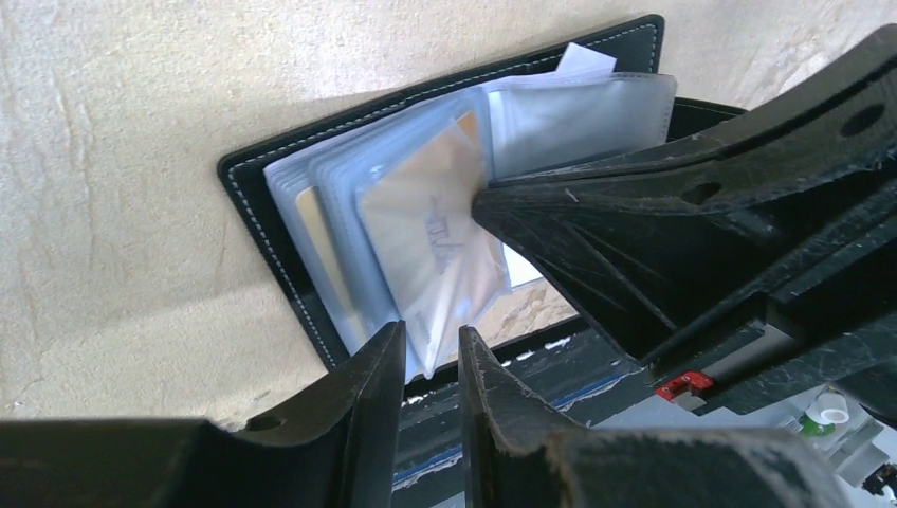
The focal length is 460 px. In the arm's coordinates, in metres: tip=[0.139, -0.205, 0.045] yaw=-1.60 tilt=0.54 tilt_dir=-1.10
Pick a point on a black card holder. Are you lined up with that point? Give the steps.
Black card holder: at (630, 41)
Spot straight below the gripper: (407, 298)
Offset right in the image ≈ 0.097 m
Offset up in the image ≈ 0.077 m
Image right, in the arm's axes = (cos(yaw), sin(yaw)) = (cos(-1.60), sin(-1.60)) = (-0.029, -1.000)
Image up, in the arm's axes = (-sin(yaw), cos(yaw)) = (1.000, -0.029)
Move = offset right × image right + offset up × image up = 0.097 × (-0.029, -1.000) + 0.077 × (1.000, -0.029) = (0.074, -0.099) m
New position = tip + move = (0.139, -0.205) + (0.074, -0.099) = (0.213, -0.304) m
Length of the move = √(0.074² + (-0.099)²) = 0.124 m
Lined up (within 0.02 m)? 0.124 ≥ 0.02, so no
